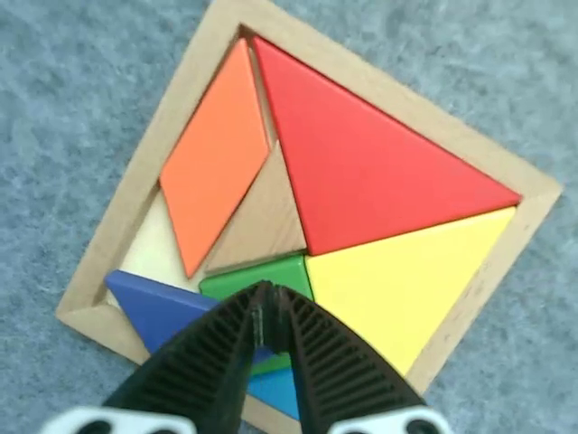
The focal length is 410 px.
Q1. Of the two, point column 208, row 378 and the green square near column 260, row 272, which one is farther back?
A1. The green square near column 260, row 272

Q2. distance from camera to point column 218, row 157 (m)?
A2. About 0.12 metres

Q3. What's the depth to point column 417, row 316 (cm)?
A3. About 13 centimetres

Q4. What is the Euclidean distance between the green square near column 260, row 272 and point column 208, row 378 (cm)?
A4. About 5 centimetres

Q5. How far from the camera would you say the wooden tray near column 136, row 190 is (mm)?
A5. About 127 millimetres

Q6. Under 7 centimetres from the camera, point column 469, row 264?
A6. No

